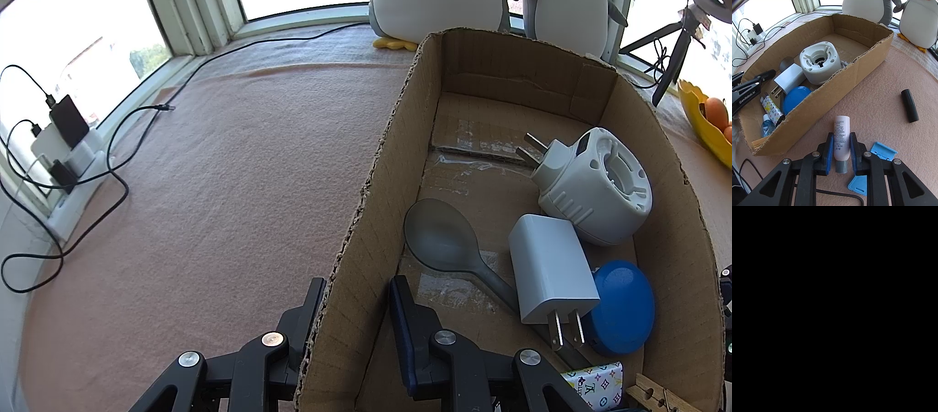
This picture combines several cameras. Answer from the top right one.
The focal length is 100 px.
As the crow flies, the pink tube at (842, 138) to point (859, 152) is three centimetres.
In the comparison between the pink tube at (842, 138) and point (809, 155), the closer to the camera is point (809, 155).
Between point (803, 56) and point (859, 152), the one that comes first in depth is point (859, 152).
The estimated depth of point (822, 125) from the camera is thirteen centimetres.
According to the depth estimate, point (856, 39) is nineteen centimetres from the camera.
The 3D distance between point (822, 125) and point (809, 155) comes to six centimetres.
